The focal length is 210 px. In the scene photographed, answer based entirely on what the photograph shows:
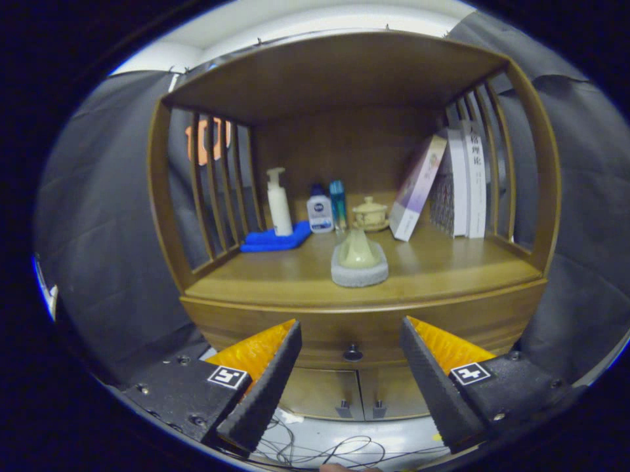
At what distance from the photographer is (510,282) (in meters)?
0.164

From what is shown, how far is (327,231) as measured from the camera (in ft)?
1.715

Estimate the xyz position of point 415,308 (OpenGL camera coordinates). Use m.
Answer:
(0.100, -0.086, -0.188)

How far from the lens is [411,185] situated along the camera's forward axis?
36.9cm

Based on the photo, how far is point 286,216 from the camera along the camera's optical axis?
50.6 centimetres

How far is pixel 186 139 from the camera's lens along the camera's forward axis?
87.4cm

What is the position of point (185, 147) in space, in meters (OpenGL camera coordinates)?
(-0.740, 0.545, -0.892)

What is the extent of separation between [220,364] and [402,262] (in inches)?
10.84

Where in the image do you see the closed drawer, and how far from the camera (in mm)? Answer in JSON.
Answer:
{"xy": [354, 328], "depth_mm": 211}

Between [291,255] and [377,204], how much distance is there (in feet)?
0.790

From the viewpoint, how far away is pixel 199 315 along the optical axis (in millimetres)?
276

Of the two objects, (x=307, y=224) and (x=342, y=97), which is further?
(x=307, y=224)

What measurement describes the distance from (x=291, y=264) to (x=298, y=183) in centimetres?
29.2

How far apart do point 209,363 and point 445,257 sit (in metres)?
0.316

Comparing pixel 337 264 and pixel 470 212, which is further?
pixel 470 212

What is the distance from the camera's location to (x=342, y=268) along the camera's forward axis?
0.253 metres

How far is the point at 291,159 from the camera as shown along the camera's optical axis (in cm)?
53.0

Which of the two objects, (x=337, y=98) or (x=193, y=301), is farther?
(x=337, y=98)
